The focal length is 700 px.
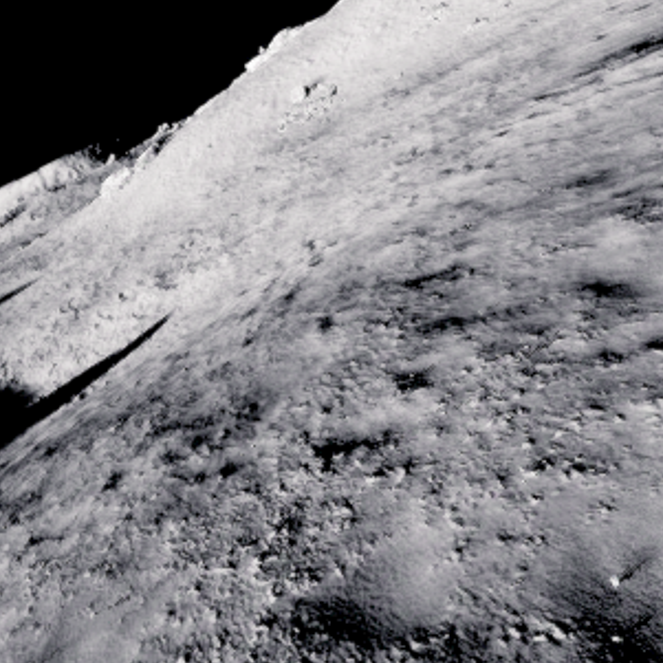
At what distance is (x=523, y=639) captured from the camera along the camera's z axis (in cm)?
352

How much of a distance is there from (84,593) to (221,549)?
4.63 ft

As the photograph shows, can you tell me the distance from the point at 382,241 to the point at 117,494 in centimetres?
837

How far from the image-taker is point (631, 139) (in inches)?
439

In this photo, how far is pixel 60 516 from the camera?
8.57m

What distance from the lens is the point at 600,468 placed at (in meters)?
4.39

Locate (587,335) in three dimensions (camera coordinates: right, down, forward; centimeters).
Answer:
(210, 0, 599)

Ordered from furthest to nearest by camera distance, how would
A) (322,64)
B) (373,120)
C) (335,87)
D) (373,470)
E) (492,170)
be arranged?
(322,64)
(335,87)
(373,120)
(492,170)
(373,470)

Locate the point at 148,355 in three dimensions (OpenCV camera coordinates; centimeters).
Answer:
(-776, 90, 2946)

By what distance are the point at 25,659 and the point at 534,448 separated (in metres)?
4.19

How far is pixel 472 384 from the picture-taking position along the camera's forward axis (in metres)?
6.15

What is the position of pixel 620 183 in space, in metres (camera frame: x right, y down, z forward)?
(3.75, -1.98, 9.32)

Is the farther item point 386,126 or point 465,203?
point 386,126

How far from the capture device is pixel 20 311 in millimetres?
65244

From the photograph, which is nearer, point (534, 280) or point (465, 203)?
point (534, 280)

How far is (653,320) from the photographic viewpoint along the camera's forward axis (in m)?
5.71

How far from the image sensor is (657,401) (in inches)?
186

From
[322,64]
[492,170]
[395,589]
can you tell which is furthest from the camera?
[322,64]

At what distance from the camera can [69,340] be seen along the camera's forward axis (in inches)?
1804

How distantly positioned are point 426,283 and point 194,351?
7.65 m

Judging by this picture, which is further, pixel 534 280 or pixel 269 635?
pixel 534 280

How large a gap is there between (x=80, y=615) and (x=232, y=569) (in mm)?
1480

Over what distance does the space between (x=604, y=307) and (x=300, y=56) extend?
75.9 metres
